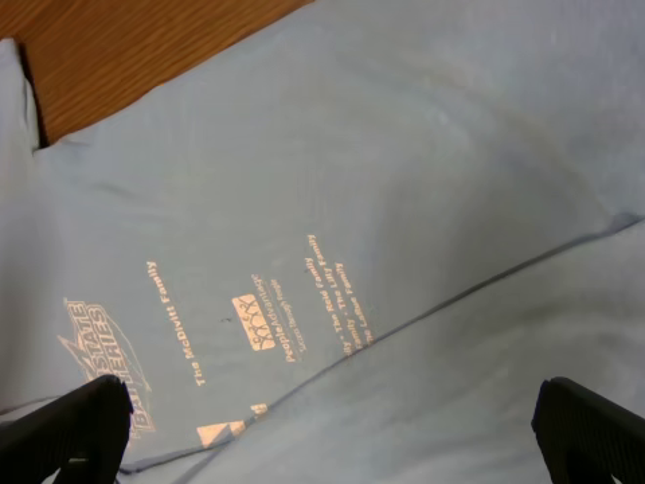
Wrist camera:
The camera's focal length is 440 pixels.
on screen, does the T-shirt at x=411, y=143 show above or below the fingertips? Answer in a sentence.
In the image, the T-shirt at x=411, y=143 is above the fingertips.
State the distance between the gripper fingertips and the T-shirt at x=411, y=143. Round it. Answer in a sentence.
The T-shirt at x=411, y=143 is located 19 centimetres from the end effector's fingertips.
